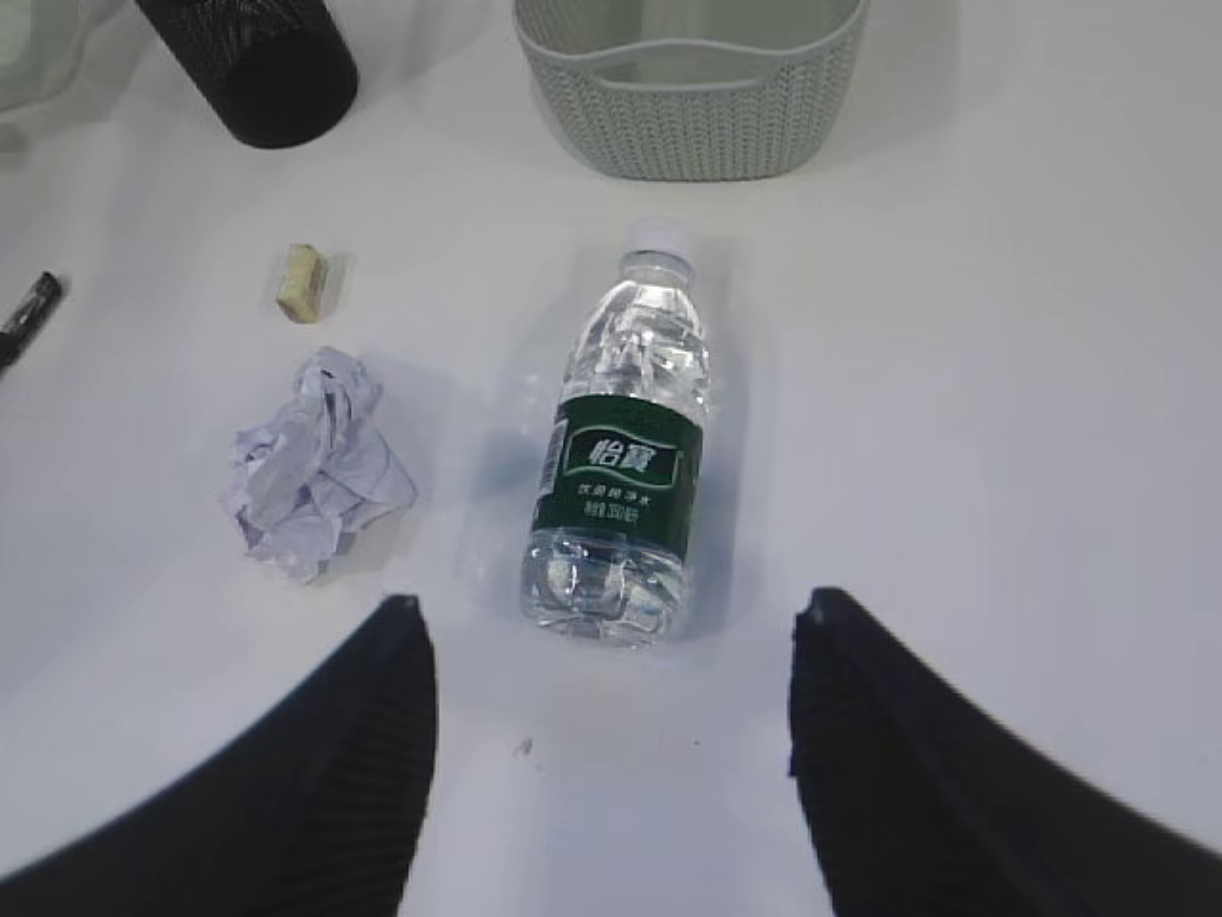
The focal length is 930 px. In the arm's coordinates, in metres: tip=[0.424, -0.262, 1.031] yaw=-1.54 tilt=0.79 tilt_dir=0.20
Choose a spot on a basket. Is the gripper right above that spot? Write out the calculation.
Basket: pixel (669, 90)
Spot straight below the gripper: (704, 716)
Gap right in the image ≈ -0.002 m
Gap up in the image ≈ 0.242 m
Image right, in the arm's axes = (cos(yaw), sin(yaw)) = (cos(-1.54), sin(-1.54)) = (0.031, -1.000)
Image up, in the arm's axes = (-sin(yaw), cos(yaw)) = (1.000, 0.031)
Move = gap right × image right + gap up × image up = -0.002 × (0.031, -1.000) + 0.242 × (1.000, 0.031) = (0.242, 0.010) m
Target = tip + move = (0.424, -0.262) + (0.242, 0.010) = (0.666, -0.252) m
Length of the move = √(0.242² + 0.010²) = 0.242 m
Lined up (within 0.02 m)? 0.242 ≥ 0.02, so no
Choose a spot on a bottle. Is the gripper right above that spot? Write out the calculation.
Bottle: pixel (604, 577)
Spot straight below the gripper: (704, 716)
Gap right in the image ≈ -0.031 m
Gap up in the image ≈ 0.044 m
Image right, in the arm's axes = (cos(yaw), sin(yaw)) = (cos(-1.54), sin(-1.54)) = (0.031, -1.000)
Image up, in the arm's axes = (-sin(yaw), cos(yaw)) = (1.000, 0.031)
Move = gap right × image right + gap up × image up = -0.031 × (0.031, -1.000) + 0.044 × (1.000, 0.031) = (0.043, 0.032) m
Target = tip + move = (0.424, -0.262) + (0.043, 0.032) = (0.467, -0.230) m
Length of the move = √(0.043² + 0.032²) = 0.054 m
Lined up (within 0.02 m)? 0.054 ≥ 0.02, so no
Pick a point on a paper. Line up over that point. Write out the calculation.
Paper: pixel (316, 472)
Spot straight below the gripper: (704, 716)
Gap right in the image ≈ -0.149 m
Gap up in the image ≈ 0.094 m
Image right, in the arm's axes = (cos(yaw), sin(yaw)) = (cos(-1.54), sin(-1.54)) = (0.031, -1.000)
Image up, in the arm's axes = (-sin(yaw), cos(yaw)) = (1.000, 0.031)
Move = gap right × image right + gap up × image up = -0.149 × (0.031, -1.000) + 0.094 × (1.000, 0.031) = (0.089, 0.152) m
Target = tip + move = (0.424, -0.262) + (0.089, 0.152) = (0.513, -0.110) m
Length of the move = √(0.089² + 0.152²) = 0.176 m
Lined up already (within 0.02 m)? 0.176 ≥ 0.02, so no
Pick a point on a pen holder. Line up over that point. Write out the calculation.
Pen holder: pixel (270, 62)
Spot straight below the gripper: (704, 716)
Gap right in the image ≈ -0.200 m
Gap up in the image ≈ 0.313 m
Image right, in the arm's axes = (cos(yaw), sin(yaw)) = (cos(-1.54), sin(-1.54)) = (0.031, -1.000)
Image up, in the arm's axes = (-sin(yaw), cos(yaw)) = (1.000, 0.031)
Move = gap right × image right + gap up × image up = -0.200 × (0.031, -1.000) + 0.313 × (1.000, 0.031) = (0.307, 0.210) m
Target = tip + move = (0.424, -0.262) + (0.307, 0.210) = (0.731, -0.052) m
Length of the move = √(0.307² + 0.210²) = 0.372 m
Lined up already (within 0.02 m)? 0.372 ≥ 0.02, so no
